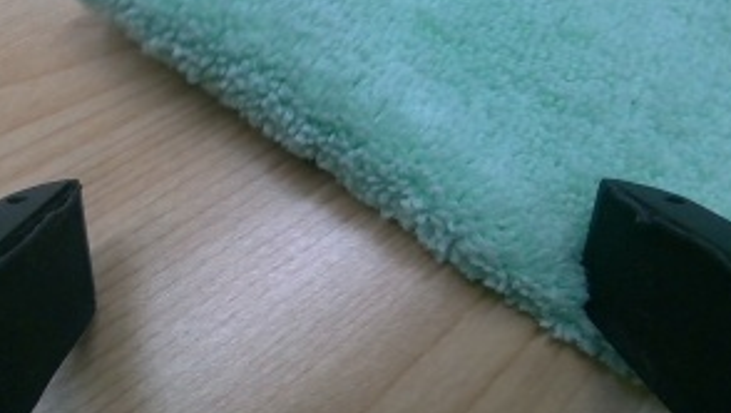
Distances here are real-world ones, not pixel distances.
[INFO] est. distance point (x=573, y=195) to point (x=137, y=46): 4 inches.
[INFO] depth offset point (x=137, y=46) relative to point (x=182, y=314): 1 inch.
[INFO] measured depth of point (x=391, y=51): 4 inches.
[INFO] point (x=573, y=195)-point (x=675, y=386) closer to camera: Point (x=675, y=386).
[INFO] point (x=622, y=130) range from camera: 4 inches.
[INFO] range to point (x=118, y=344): 4 inches.
